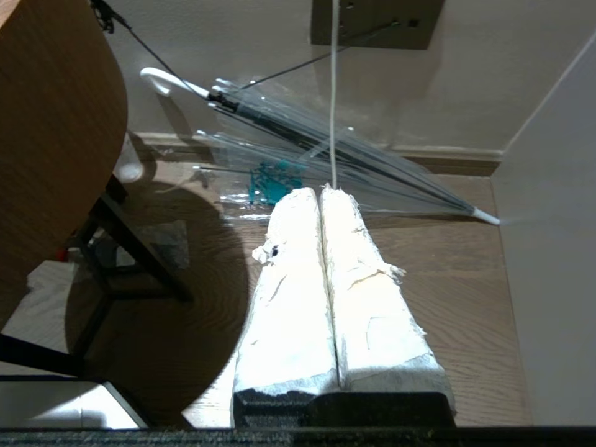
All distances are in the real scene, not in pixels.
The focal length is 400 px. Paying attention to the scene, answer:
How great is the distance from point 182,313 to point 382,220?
17.02 inches

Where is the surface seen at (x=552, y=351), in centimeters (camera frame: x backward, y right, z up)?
(-63.4, 39.7, -20.1)

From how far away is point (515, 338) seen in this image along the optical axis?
2.417ft

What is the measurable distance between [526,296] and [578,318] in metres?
0.139

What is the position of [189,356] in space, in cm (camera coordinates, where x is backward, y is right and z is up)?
(-69.4, -19.4, -23.5)

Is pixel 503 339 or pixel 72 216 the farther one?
pixel 503 339

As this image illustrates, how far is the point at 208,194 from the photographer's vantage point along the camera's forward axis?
2.719ft

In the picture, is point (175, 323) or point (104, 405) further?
point (175, 323)

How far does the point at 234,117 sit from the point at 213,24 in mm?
155

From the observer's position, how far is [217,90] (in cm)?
66.3

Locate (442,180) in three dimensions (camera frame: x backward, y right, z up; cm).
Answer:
(-87.5, 30.9, 9.4)

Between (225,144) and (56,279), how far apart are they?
0.414m

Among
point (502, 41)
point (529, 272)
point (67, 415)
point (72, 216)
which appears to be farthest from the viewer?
point (529, 272)

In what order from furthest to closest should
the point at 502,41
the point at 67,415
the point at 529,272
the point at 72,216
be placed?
the point at 529,272 > the point at 502,41 > the point at 67,415 > the point at 72,216

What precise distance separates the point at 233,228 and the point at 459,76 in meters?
0.488

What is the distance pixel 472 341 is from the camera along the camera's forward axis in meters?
0.734

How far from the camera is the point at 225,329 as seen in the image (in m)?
0.716

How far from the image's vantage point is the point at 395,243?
81.0cm

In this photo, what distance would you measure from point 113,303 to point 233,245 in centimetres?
24.7

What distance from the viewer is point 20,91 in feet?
0.807

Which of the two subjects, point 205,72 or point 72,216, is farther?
point 205,72

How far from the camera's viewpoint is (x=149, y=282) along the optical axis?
73.0 centimetres

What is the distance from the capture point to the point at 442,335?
0.737 meters
